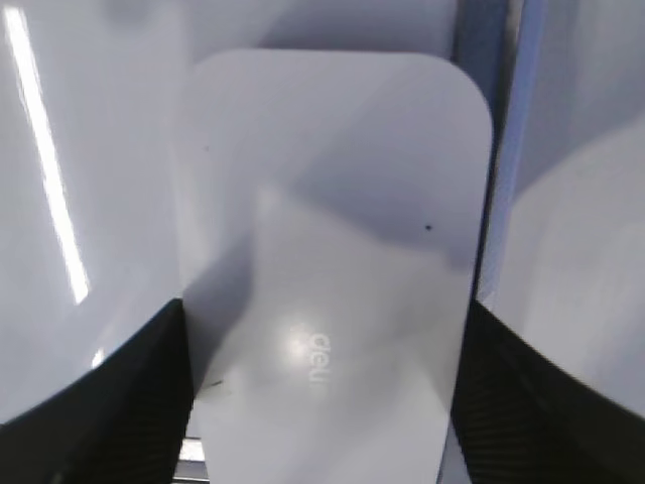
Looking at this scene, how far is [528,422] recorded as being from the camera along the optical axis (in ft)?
0.240

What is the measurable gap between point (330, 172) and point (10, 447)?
0.066 metres

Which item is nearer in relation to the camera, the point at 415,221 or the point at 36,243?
the point at 415,221

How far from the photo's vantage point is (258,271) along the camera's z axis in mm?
105

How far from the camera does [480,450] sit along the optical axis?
0.310 ft

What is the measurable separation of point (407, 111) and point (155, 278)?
9.7 centimetres

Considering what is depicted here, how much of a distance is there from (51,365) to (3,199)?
63mm

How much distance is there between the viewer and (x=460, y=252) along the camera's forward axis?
0.101m

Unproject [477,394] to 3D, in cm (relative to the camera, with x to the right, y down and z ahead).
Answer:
(2.9, 3.3, 9.5)

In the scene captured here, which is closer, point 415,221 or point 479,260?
point 415,221

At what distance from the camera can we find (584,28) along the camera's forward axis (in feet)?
0.383

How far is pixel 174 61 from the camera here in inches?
4.82

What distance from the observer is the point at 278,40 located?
117 millimetres

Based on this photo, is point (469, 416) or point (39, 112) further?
point (39, 112)

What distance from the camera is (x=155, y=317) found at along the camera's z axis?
0.344 feet

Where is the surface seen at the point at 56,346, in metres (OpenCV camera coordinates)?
(-0.090, 0.041, 0.168)

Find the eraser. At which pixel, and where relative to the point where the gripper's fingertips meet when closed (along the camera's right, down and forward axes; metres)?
[332, 202], offset (0.003, -0.030, -0.022)

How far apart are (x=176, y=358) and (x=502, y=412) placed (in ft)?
0.202
